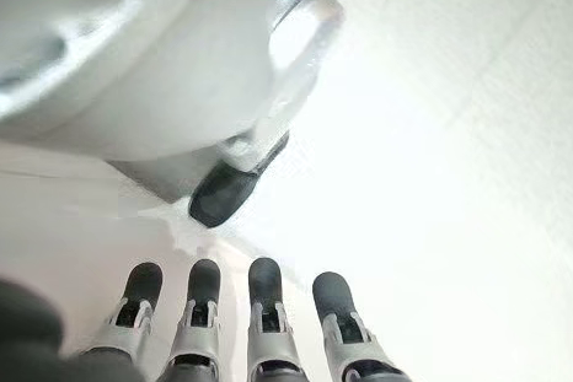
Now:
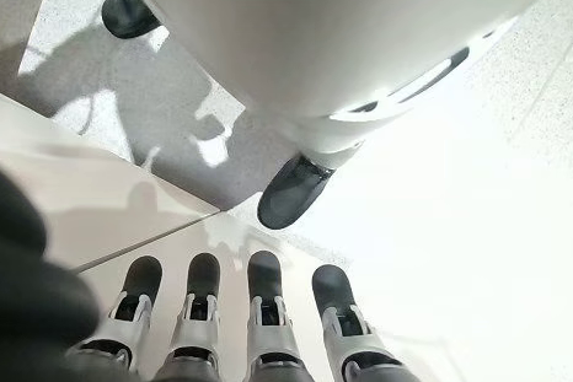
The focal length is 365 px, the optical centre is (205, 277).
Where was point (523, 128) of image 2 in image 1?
[443, 140]
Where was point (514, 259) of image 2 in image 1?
[428, 267]
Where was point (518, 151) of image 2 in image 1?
[437, 162]
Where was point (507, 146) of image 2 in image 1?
[427, 157]
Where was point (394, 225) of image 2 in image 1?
[319, 224]
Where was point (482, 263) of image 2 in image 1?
[398, 268]
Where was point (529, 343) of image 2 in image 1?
[437, 349]
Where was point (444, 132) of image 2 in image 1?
[371, 137]
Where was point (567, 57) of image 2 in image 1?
[489, 75]
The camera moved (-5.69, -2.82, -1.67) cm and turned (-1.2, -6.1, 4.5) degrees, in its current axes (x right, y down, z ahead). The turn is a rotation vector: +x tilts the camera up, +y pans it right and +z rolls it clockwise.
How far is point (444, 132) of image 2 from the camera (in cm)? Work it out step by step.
Match in image 1: (371, 137)
Lens distortion: small
Corrected for the turn = (371, 137) rotated by (1.2, 6.1, -4.5) degrees = (409, 105)
Shift in x = 409 - 444 = -35 px
Pixels from centre = 409 - 205 = 204 px
Depth = (focal length · move right - pixels from centre · move ahead) / shift = (365 · (-5.69) - 204 · (-1.67)) / (-35) = (-2076.85 - (-340.68)) / (-35) = -1736.17 / (-35) = 49.6 cm
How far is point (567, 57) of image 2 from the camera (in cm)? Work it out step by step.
Match in image 1: (489, 75)
Lens distortion: too large to triangulate
Depth by eye ≈ 45.5 cm
